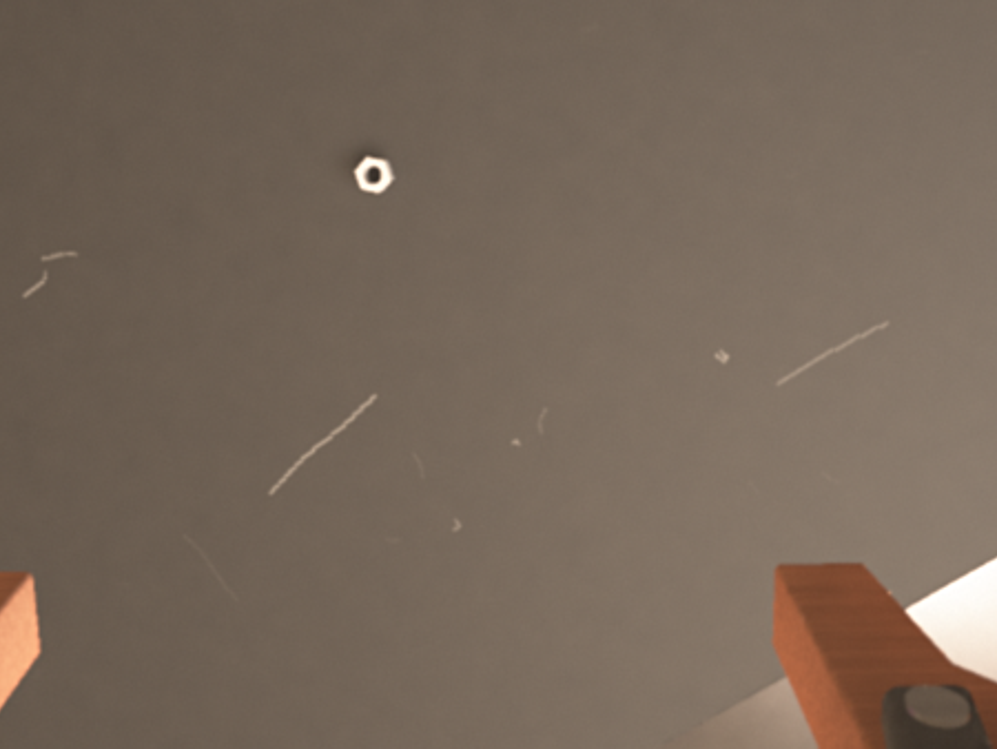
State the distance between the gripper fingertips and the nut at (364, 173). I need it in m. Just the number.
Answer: 0.246
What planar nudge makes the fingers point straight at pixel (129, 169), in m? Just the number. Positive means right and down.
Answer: (-0.110, -0.009)
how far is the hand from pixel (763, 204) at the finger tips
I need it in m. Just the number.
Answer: 0.245
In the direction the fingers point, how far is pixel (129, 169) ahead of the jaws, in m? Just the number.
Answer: 0.259
